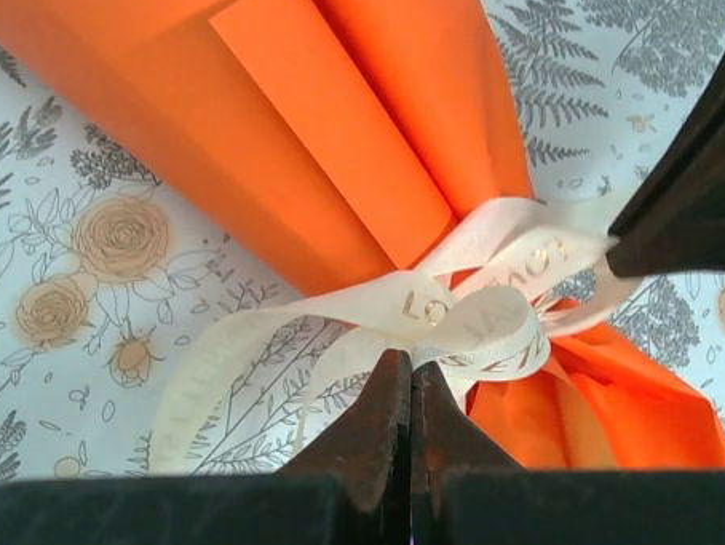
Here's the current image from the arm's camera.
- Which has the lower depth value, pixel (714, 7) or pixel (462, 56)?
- Closer: pixel (462, 56)
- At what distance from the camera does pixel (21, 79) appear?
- That's 30.1 centimeters.
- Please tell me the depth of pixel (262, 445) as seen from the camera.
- 26.2 centimeters, roughly.
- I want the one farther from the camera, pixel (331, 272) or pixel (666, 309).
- I think pixel (666, 309).
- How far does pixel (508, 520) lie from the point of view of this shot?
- It's about 3.1 centimeters away.
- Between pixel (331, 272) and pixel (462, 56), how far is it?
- 10.1 centimeters
